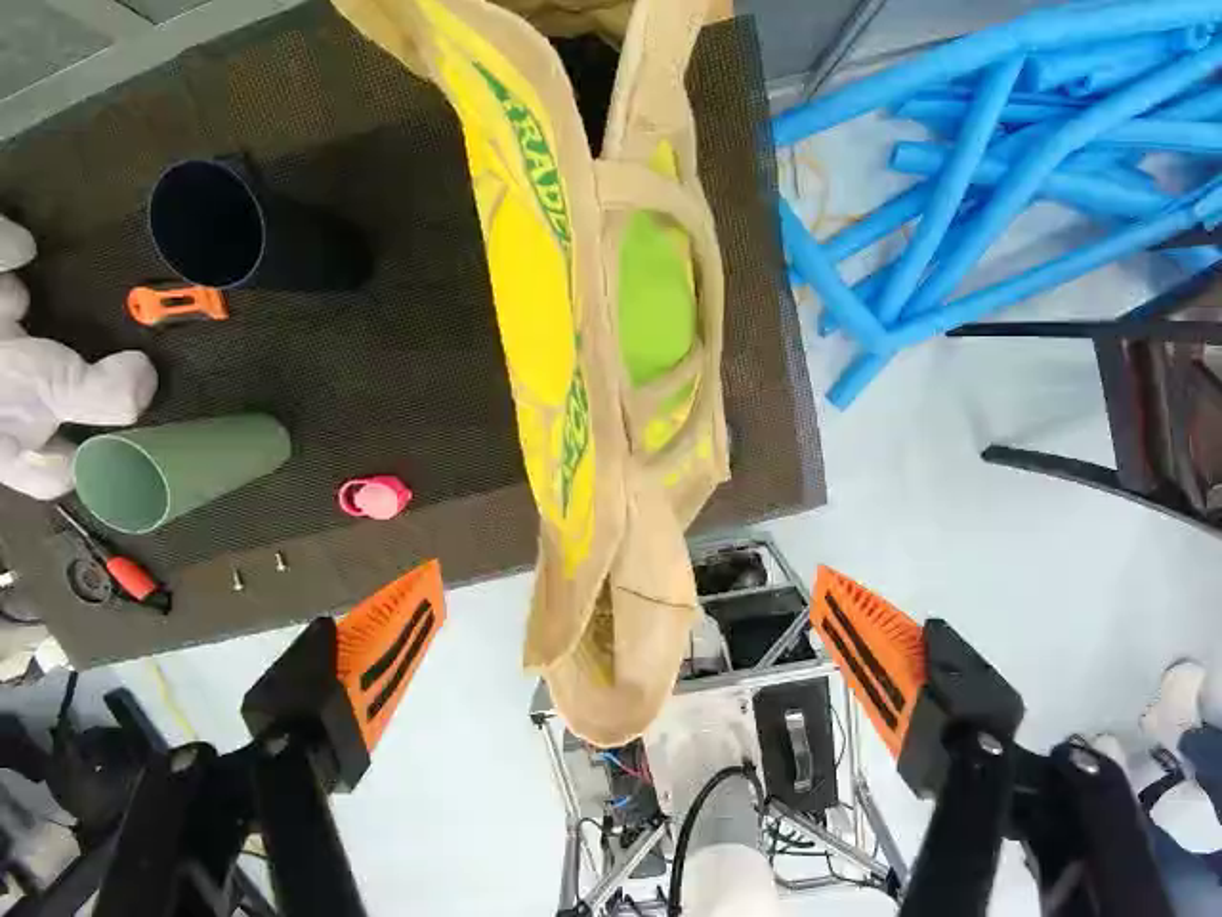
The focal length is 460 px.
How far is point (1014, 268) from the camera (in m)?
1.079
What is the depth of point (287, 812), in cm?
9.0
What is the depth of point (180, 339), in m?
0.502
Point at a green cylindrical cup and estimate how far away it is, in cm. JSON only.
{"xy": [220, 469], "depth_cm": 43.4}
